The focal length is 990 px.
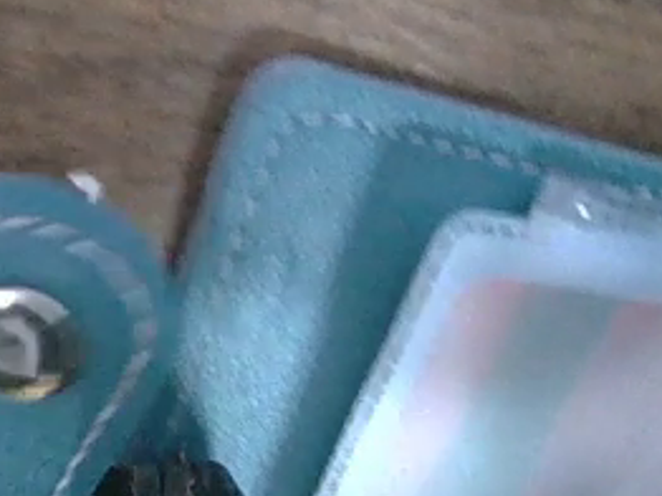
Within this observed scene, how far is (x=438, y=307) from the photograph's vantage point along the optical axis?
3.84 inches

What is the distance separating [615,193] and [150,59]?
4.6cm

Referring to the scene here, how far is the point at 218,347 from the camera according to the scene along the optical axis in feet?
0.307

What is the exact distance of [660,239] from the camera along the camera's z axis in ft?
0.336

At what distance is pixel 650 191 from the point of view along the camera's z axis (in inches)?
3.94

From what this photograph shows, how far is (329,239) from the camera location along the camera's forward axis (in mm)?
92

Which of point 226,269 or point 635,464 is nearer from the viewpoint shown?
point 226,269

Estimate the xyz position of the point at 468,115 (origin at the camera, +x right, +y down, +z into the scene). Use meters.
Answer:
(0.012, -0.012, 0.091)

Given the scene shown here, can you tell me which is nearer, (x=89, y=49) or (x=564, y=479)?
(x=89, y=49)

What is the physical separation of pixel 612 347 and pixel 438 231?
24 mm

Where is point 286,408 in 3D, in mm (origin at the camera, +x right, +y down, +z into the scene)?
(-5, 15, 98)

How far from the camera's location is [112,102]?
82 mm

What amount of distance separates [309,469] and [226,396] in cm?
1.2

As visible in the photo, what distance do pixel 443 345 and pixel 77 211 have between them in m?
0.038

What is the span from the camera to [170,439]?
0.315 ft

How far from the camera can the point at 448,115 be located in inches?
3.57

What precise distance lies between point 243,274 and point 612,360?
0.131 feet

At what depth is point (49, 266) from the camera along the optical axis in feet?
0.283

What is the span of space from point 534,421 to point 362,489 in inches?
0.74

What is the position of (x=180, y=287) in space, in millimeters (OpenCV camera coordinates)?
(-14, 4, 90)

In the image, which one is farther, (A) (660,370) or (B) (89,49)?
(A) (660,370)
